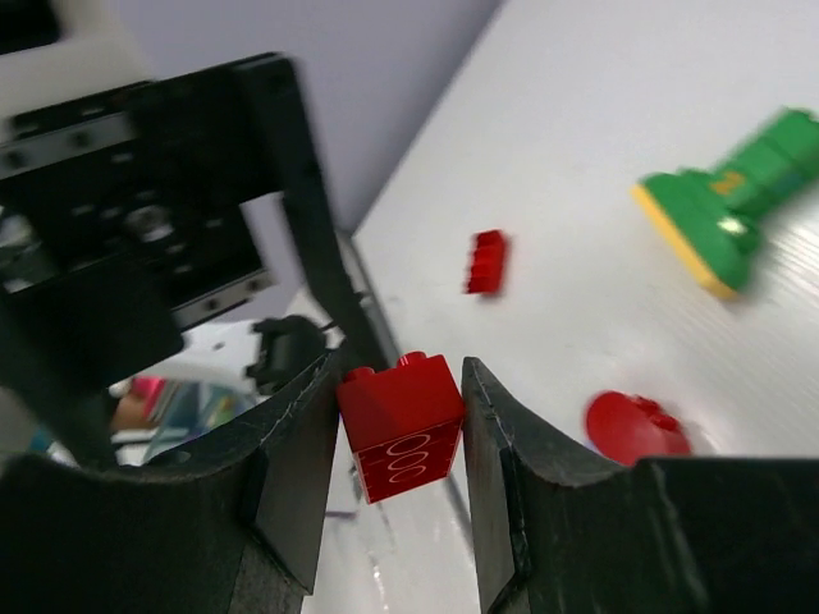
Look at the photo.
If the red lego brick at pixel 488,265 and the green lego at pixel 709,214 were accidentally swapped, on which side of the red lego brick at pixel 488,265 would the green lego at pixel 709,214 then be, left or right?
left
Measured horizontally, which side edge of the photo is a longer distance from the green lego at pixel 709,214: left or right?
left
